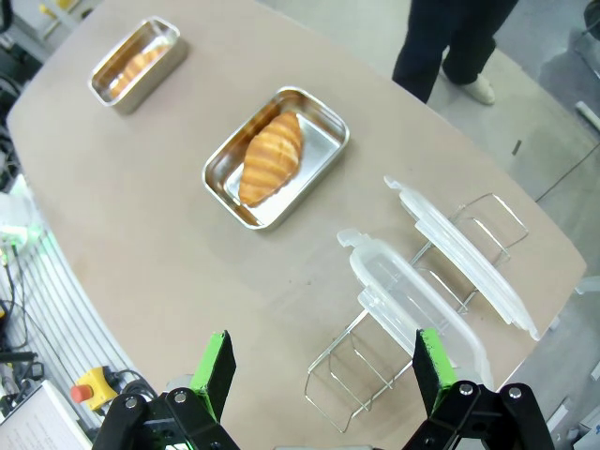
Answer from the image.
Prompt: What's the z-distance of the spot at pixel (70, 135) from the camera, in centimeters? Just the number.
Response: 57.7

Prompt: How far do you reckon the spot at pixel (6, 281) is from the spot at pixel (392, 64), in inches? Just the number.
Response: 69.9

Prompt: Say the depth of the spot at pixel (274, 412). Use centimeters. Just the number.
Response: 42.2

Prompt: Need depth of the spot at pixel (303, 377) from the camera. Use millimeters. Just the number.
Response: 424

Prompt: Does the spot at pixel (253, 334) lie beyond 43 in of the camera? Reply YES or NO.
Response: NO

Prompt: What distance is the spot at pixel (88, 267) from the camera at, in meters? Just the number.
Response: 0.514

